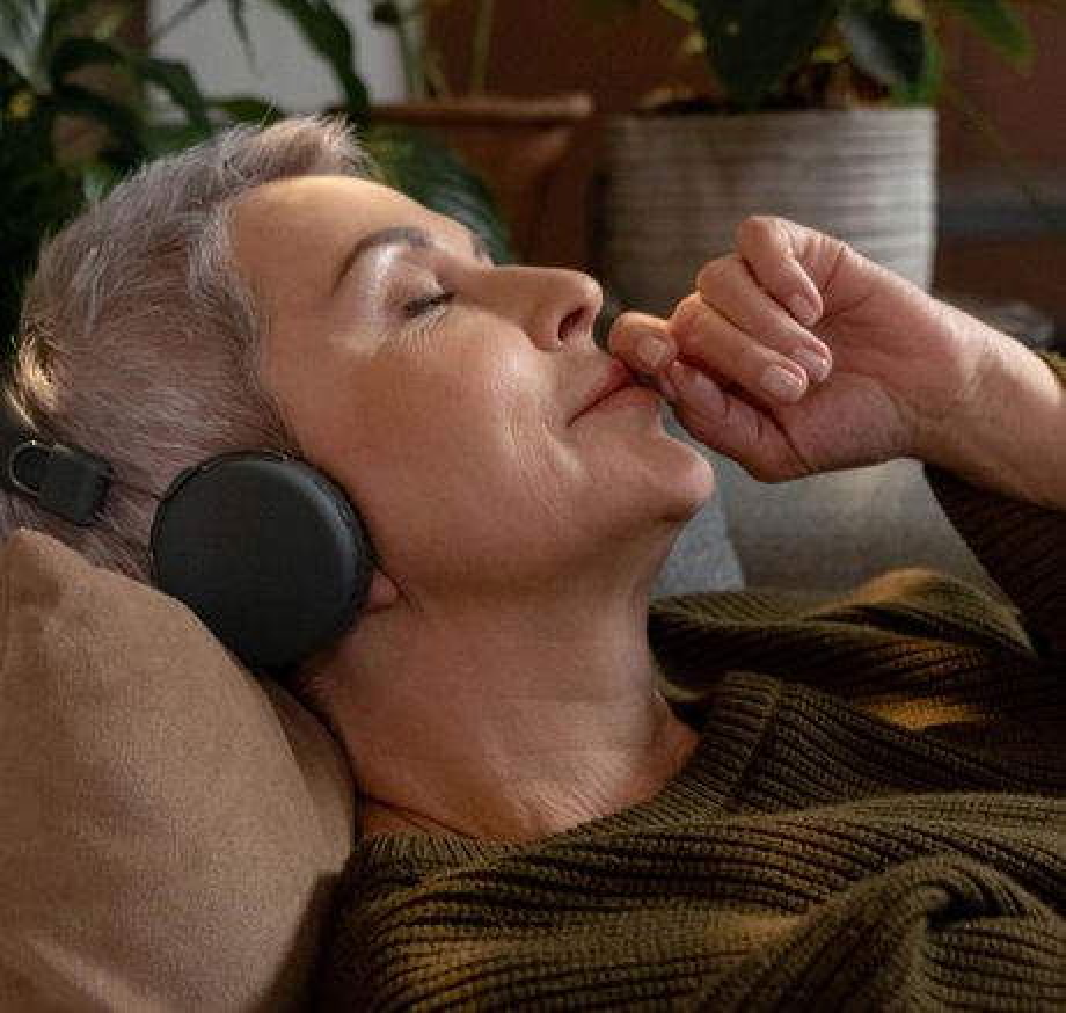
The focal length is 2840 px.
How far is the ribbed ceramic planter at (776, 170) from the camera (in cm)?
159.8
